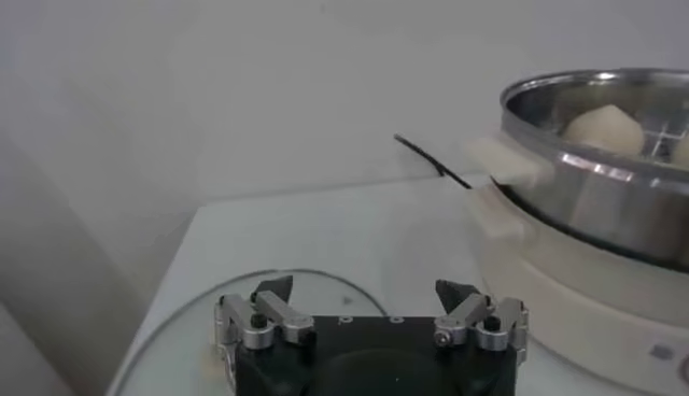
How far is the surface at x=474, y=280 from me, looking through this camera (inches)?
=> The surface at x=474, y=280 is at a depth of 18 inches.
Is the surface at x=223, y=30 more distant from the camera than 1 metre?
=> no
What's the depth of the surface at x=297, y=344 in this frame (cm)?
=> From the lens, the surface at x=297, y=344 is about 15 centimetres away.
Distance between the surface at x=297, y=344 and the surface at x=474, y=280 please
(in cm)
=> The Euclidean distance from the surface at x=297, y=344 to the surface at x=474, y=280 measures 36 centimetres.
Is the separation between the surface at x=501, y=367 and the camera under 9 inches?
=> yes
